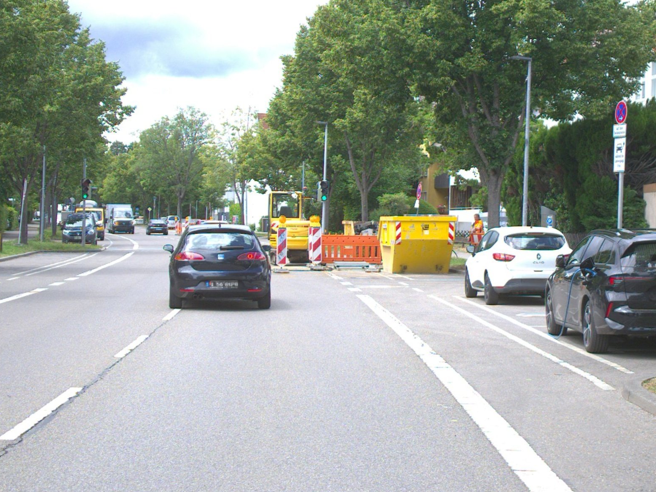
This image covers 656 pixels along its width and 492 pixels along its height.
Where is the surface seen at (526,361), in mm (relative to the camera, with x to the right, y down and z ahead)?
(2201, 1268, 15986)

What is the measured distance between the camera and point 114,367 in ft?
49.2

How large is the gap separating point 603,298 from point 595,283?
323 millimetres

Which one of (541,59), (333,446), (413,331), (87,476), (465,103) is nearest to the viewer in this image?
(87,476)

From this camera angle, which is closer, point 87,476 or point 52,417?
point 87,476

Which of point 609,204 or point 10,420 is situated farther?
point 609,204

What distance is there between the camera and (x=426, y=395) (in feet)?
42.2

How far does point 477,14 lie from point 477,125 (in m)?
3.26

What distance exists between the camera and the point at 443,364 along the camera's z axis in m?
15.4

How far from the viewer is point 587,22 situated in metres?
42.3

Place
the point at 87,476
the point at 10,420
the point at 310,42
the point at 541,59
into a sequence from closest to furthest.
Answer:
the point at 87,476, the point at 10,420, the point at 541,59, the point at 310,42

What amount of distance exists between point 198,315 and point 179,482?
14.8 meters

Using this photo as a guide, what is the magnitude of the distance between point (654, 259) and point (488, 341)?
315 centimetres

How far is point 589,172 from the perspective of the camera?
149 ft

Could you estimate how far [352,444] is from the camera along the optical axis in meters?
10.0

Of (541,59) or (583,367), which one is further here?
(541,59)

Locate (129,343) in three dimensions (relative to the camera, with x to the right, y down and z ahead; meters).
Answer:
(-2.48, 1.20, 17.97)

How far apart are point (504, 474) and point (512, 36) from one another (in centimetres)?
3354

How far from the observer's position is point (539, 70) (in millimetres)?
41725

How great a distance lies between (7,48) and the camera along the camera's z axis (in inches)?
1628

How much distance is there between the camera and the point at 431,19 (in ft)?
133

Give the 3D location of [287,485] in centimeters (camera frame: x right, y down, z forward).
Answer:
(-23, 137, 832)

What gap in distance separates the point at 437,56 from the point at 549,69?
3265 millimetres
